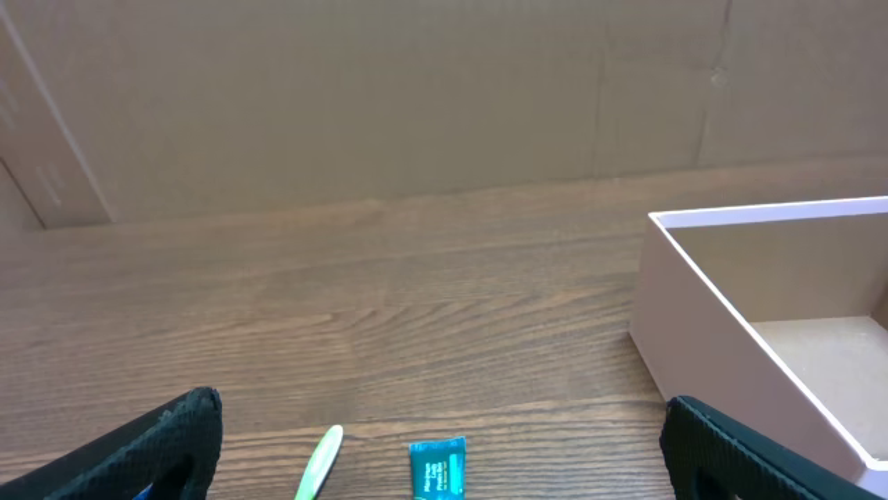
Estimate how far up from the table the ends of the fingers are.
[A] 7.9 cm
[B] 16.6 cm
[B] 16.6 cm

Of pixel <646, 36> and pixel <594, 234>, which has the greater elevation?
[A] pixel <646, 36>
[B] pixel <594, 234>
[A] pixel <646, 36>

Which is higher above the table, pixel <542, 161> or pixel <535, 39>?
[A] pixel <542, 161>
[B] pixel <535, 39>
[B] pixel <535, 39>

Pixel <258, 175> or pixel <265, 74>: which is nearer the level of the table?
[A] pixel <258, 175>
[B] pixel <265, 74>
[A] pixel <258, 175>

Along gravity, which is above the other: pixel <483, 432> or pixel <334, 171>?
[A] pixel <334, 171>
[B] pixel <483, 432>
[A] pixel <334, 171>

